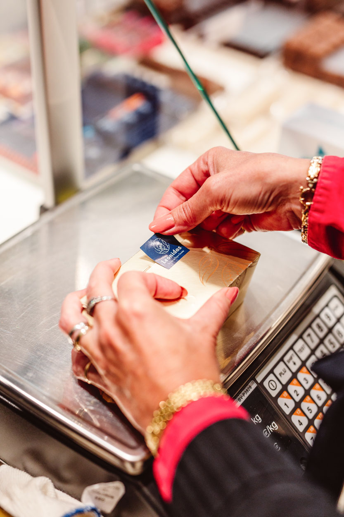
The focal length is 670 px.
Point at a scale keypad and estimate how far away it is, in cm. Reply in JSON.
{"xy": [300, 361], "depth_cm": 53.2}
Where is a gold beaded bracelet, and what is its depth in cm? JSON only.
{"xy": [309, 194], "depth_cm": 50.8}
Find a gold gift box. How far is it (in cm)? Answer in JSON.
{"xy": [201, 270], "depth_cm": 49.4}
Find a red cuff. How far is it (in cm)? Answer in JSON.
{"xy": [187, 434], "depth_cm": 40.1}
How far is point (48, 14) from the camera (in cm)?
53.7
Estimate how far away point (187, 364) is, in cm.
41.3
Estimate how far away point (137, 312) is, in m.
0.418
